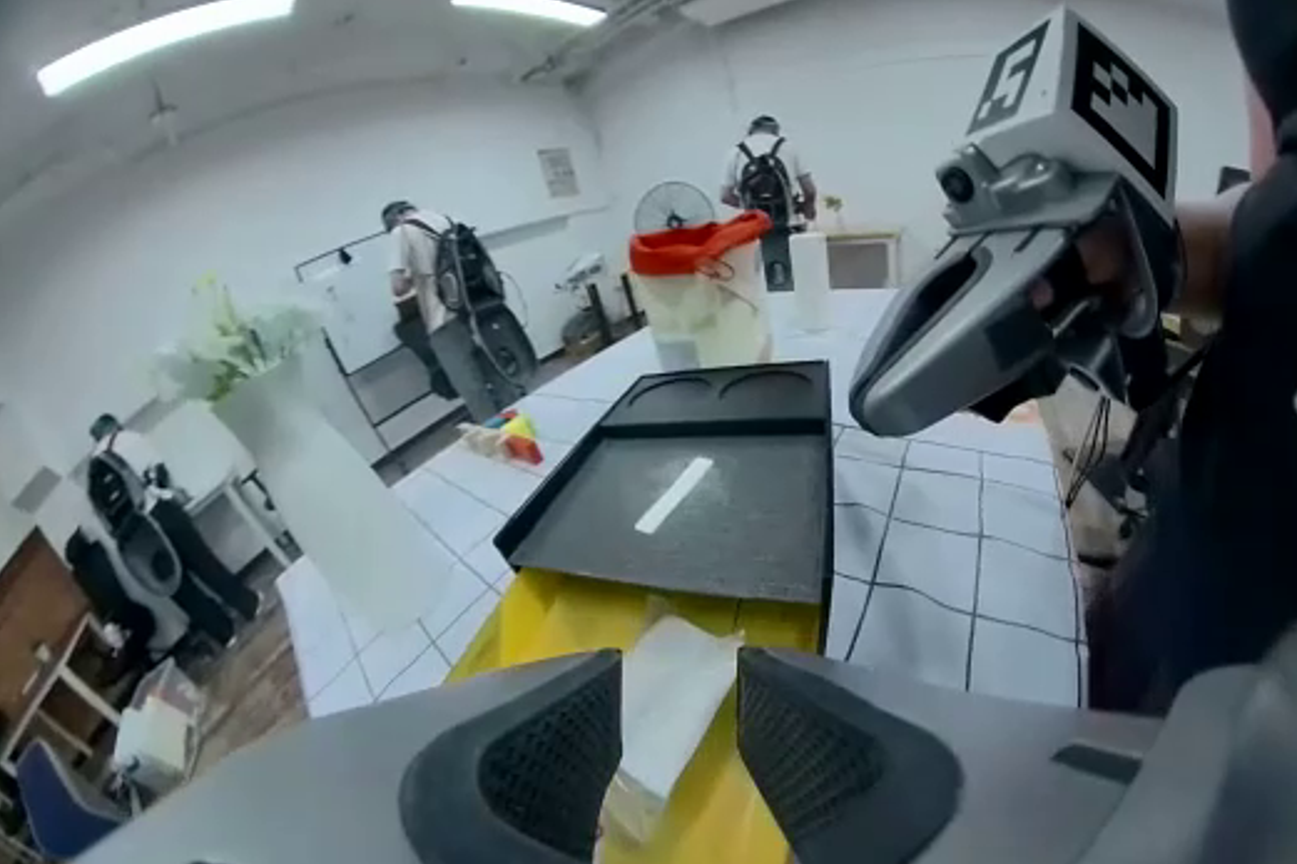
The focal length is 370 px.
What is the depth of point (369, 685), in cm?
23.4
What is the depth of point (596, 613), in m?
0.25
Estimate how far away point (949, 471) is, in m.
0.29
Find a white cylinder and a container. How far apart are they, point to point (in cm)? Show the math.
White cylinder: pixel (810, 250), depth ≈ 58.5 cm
Container: pixel (700, 280), depth ≈ 43.2 cm
Gap in the image plane ≈ 25.2 cm
Depth gap = 58.5 − 43.2 = 15.3 cm
Distance = √(gap in the image plane² + depth gap²) = √(25.2² + 15.3²) = 29.5 cm
